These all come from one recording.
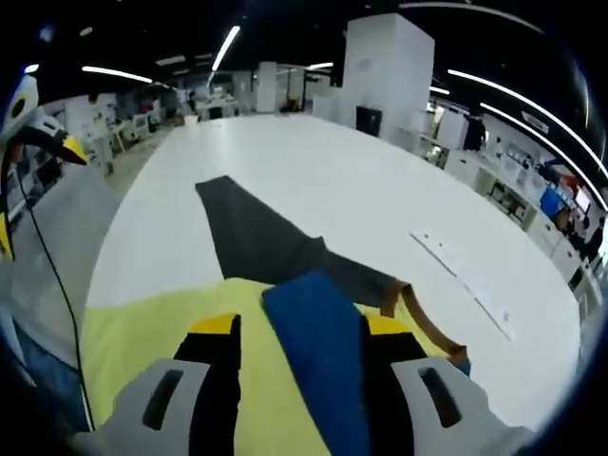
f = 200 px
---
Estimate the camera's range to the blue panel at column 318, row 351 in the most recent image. approximately 172mm
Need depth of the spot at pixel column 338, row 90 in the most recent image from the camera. approximately 2760mm
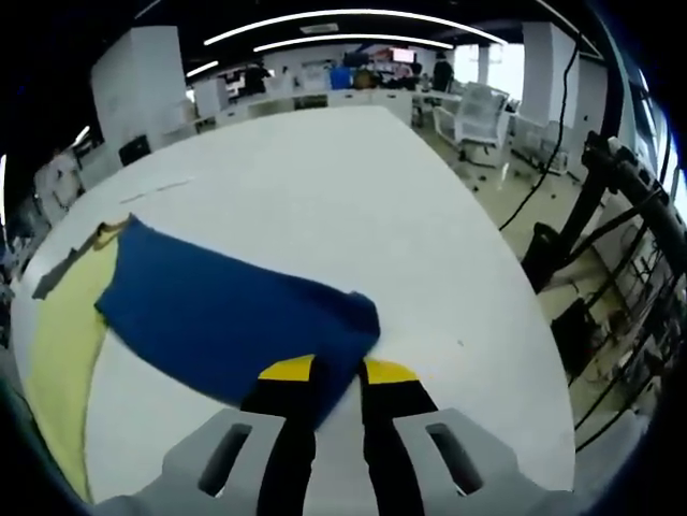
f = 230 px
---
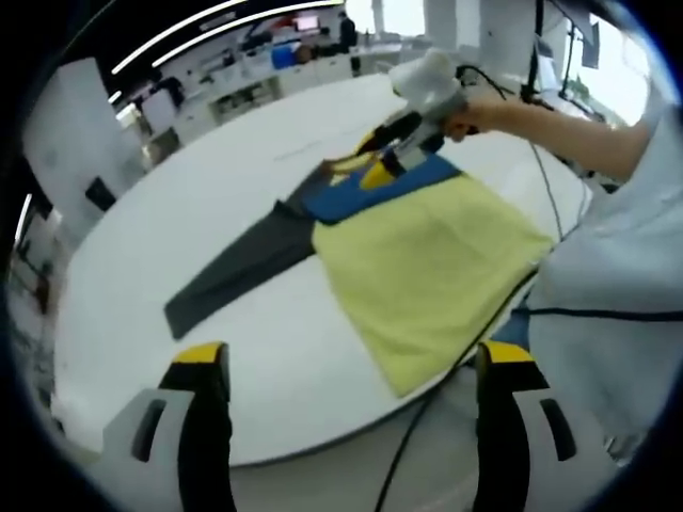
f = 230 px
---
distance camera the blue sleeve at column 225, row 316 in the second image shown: approximately 144mm
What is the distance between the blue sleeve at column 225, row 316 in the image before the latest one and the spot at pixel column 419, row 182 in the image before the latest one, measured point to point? approximately 259mm
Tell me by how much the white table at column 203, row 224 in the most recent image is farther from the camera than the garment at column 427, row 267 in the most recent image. approximately 123mm
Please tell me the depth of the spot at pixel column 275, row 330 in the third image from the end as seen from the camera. approximately 189mm
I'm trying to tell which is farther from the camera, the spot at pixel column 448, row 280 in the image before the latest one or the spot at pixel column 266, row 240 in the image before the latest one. the spot at pixel column 266, row 240 in the image before the latest one
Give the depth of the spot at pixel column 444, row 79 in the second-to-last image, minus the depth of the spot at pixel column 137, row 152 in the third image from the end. -482mm
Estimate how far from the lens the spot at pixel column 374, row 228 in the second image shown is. approximately 204mm
